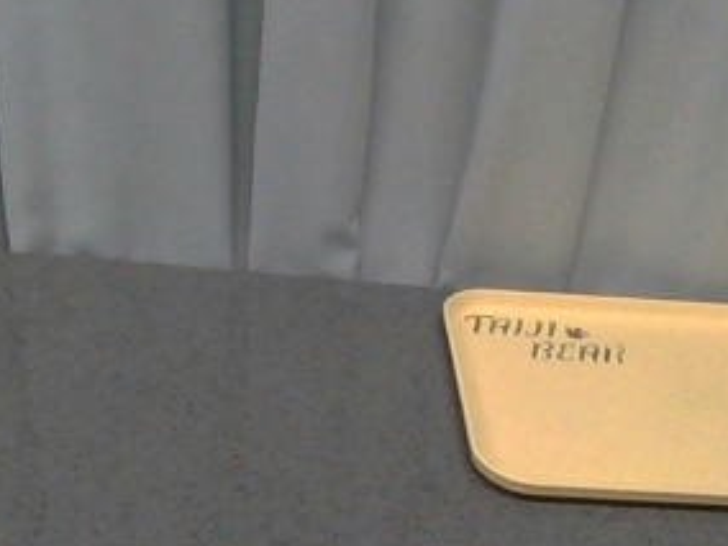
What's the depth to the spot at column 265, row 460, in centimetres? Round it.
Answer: 57
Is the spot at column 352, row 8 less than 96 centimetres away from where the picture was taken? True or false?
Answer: true
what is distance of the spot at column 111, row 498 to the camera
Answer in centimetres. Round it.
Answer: 52
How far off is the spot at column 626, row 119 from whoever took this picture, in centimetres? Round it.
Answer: 72
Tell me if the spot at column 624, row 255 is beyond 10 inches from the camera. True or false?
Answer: true
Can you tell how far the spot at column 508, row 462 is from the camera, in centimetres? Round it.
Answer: 58
